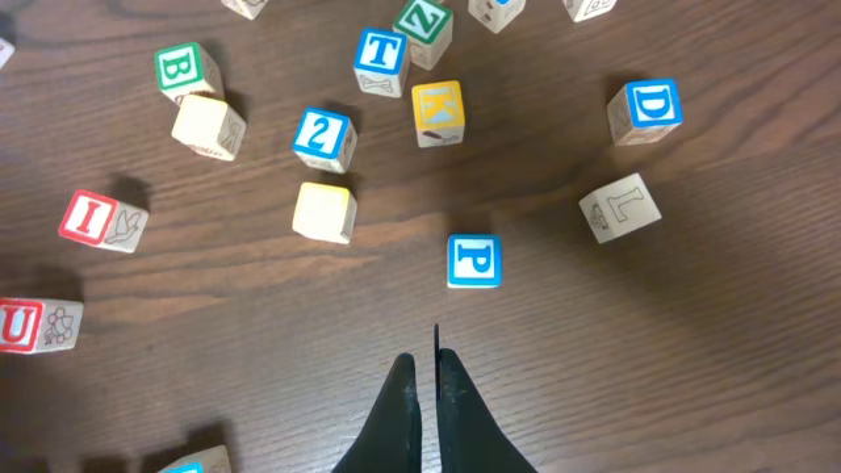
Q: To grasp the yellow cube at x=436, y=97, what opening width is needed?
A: Approximately 0.029 metres.
